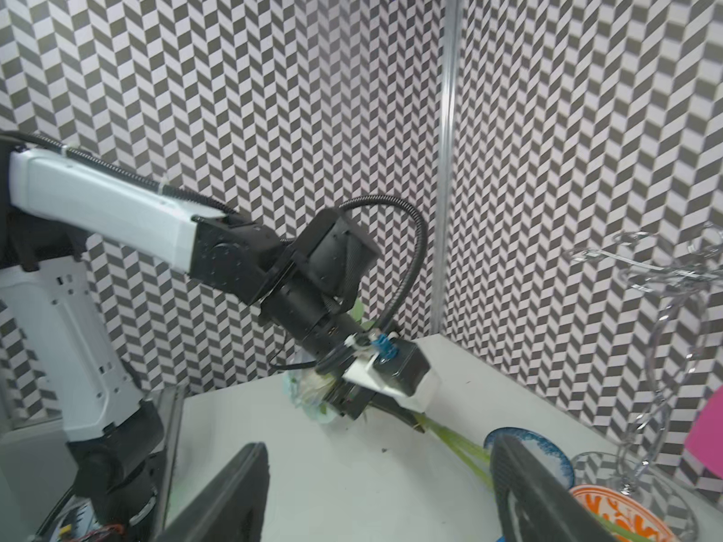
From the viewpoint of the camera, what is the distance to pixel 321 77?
668 millimetres

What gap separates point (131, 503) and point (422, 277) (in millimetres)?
769

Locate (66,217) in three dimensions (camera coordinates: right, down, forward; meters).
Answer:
(-0.271, -0.046, 0.278)

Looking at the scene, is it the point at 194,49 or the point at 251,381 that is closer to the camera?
the point at 194,49

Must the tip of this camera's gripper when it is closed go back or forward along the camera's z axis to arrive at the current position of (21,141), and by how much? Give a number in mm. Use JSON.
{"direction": "forward", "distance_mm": 180}

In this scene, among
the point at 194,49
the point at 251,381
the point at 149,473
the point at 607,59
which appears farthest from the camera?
the point at 251,381

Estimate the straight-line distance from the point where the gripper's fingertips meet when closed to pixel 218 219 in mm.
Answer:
247

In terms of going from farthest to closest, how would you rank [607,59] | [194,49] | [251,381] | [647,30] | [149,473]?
[251,381] > [194,49] > [607,59] > [647,30] > [149,473]

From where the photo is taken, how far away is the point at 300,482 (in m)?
0.452

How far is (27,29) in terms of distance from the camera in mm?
468

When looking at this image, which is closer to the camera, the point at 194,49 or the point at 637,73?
the point at 637,73

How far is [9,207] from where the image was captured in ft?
0.913

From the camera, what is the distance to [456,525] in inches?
15.71

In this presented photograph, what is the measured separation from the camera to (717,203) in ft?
1.338

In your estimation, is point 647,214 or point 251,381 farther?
point 251,381

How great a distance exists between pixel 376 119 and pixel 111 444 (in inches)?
29.29

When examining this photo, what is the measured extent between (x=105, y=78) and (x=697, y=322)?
985 millimetres

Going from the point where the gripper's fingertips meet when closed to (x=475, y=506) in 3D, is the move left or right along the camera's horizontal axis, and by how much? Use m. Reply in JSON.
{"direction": "right", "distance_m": 0.161}

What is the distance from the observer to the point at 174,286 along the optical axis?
63.8 centimetres

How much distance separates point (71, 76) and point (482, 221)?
0.829m

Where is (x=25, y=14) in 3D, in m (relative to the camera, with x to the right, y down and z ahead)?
(-0.502, -0.356, 0.463)

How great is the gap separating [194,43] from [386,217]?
20.58 inches

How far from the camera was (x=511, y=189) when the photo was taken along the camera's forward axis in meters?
0.675

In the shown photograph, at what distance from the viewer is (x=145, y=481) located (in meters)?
0.384

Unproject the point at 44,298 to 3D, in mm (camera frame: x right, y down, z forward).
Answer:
(-324, 26, 306)

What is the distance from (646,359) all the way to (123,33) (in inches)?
38.78

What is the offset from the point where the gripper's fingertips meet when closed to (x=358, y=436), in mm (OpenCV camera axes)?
(-5, 229, 451)
